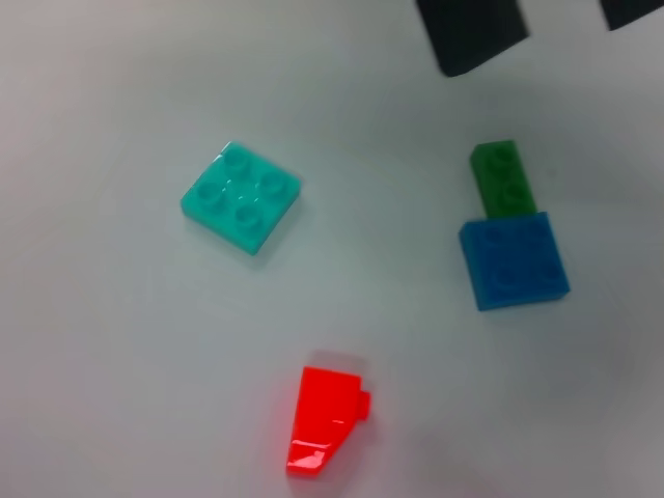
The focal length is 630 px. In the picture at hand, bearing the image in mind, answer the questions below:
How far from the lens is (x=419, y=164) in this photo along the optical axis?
0.809 ft

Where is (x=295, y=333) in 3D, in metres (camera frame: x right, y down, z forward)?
(-0.015, 0.028, 0.217)

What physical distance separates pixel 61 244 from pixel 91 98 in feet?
0.201

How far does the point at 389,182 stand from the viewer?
24.3cm

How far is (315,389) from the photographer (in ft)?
0.647

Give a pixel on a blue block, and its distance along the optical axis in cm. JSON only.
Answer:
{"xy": [516, 259], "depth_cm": 22.4}

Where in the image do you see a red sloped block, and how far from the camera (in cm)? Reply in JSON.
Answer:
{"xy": [325, 419], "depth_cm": 19.4}

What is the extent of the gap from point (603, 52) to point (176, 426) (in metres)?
0.231

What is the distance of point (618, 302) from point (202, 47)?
7.47 inches

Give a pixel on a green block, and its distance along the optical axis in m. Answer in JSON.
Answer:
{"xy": [502, 178], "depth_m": 0.235}

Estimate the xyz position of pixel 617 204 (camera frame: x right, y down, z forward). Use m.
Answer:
(0.109, -0.019, 0.247)

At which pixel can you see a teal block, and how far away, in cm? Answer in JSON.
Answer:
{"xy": [242, 196], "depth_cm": 22.4}

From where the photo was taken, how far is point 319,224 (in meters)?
0.233

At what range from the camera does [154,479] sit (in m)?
0.196

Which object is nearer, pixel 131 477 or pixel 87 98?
pixel 131 477

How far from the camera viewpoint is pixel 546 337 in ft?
0.736

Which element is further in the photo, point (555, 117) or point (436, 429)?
point (555, 117)

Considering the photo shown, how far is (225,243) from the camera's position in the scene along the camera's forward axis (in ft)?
0.746

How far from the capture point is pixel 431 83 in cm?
26.1

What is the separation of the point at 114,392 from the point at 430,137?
0.491 ft
